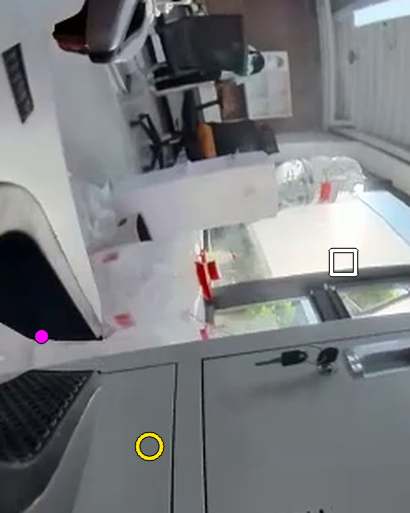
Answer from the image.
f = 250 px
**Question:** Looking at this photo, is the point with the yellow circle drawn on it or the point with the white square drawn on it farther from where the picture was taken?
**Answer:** point with the white square drawn on it

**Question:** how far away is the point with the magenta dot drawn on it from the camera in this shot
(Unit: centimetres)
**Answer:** 9.6

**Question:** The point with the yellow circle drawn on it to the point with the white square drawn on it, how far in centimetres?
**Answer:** 174.9

